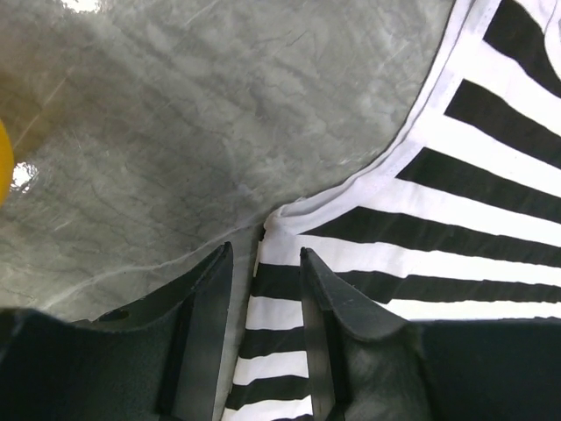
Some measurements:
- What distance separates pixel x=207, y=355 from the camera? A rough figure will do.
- 10 cm
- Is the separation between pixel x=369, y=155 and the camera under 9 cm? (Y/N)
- N
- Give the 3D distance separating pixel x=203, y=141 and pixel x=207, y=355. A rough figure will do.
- 8 cm
